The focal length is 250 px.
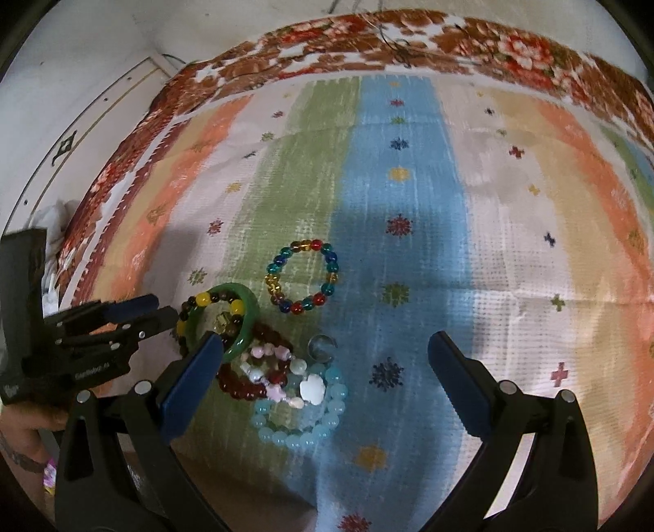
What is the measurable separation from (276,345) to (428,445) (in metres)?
0.13

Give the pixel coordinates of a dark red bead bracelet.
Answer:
(241,387)

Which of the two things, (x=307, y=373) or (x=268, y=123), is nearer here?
(x=307, y=373)

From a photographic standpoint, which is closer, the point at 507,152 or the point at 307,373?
the point at 307,373

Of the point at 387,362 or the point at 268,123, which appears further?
the point at 268,123

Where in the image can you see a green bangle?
(249, 315)

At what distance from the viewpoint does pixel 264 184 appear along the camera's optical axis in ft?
0.88

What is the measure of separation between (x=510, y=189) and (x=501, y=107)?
0.20 metres

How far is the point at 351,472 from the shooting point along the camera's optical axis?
124 mm

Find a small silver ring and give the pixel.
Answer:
(321, 348)

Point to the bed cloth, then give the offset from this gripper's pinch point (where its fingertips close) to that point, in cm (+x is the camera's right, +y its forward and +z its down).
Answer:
(409,184), offset (7.5, 8.8, -11.1)

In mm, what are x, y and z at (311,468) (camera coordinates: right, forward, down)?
(-11, 131, 141)

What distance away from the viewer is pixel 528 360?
12.7 cm

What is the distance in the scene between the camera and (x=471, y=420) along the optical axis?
0.207 feet

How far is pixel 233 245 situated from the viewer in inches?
9.28

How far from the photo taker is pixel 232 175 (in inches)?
11.49

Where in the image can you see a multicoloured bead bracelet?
(303,276)

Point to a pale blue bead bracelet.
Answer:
[303, 430]

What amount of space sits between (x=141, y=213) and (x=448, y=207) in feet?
1.41

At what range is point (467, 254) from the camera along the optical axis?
17.4 cm

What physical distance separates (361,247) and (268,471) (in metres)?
0.19

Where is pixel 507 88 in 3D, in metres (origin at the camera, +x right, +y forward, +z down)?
(0.333, 0.284, -0.326)

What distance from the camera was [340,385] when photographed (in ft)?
0.51
